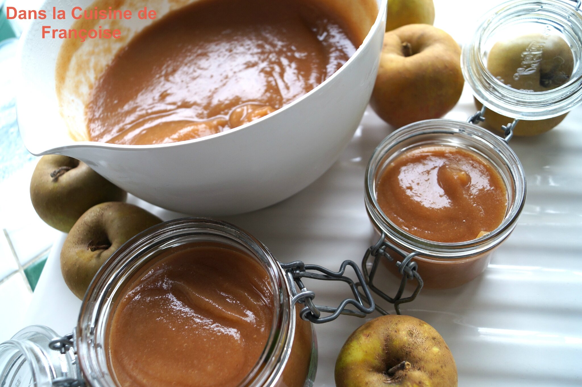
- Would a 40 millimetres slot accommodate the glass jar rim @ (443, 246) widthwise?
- No
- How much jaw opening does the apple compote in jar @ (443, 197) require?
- Roughly 97 millimetres
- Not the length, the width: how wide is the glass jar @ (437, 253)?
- Roughly 101 millimetres
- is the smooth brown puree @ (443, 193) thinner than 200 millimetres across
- Yes
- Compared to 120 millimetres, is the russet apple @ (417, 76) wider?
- No
